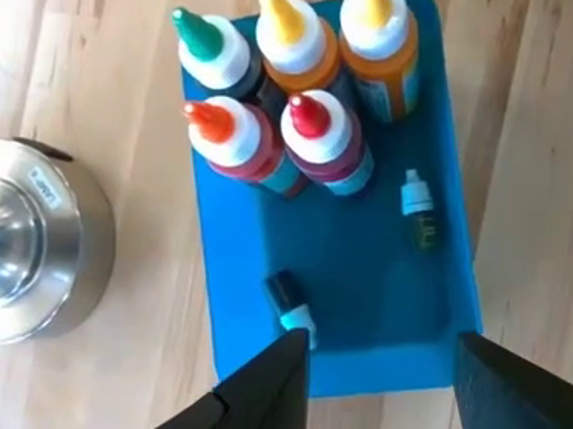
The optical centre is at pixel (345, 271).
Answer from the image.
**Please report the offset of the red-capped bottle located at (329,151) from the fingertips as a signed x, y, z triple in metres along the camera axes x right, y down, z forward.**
(-0.016, -0.068, 0.097)

